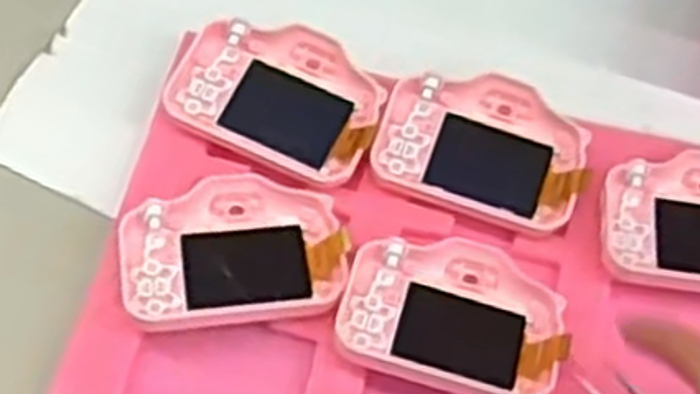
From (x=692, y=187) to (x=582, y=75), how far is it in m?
0.080

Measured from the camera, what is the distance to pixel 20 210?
1.531 feet

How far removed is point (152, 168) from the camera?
0.459m

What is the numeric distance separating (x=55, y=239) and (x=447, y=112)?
16.8cm

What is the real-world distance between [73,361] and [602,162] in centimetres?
22.0

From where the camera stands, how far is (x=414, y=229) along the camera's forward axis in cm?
44.9

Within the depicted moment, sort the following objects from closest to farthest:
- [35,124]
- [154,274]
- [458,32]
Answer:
[154,274] → [35,124] → [458,32]

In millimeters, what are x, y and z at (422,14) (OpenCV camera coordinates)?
(35, -89, 544)

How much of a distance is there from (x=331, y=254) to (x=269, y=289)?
0.090 feet

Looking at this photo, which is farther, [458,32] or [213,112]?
[458,32]

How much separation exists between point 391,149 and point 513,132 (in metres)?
0.053

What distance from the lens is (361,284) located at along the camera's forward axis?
1.412 ft

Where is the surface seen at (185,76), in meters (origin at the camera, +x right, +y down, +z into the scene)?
(-0.068, -0.050, 0.467)

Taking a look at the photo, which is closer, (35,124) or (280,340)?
(280,340)

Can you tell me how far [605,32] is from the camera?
52.5 cm

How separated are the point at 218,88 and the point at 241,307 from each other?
0.096 m

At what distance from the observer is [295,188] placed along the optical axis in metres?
0.452

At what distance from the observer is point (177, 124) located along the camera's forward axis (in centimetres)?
46.5

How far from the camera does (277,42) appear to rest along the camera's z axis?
474 mm

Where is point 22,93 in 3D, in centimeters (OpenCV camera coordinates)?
(-13.9, -4.4, 48.5)

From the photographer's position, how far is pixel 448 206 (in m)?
0.454

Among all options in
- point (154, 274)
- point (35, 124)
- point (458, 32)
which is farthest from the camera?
point (458, 32)
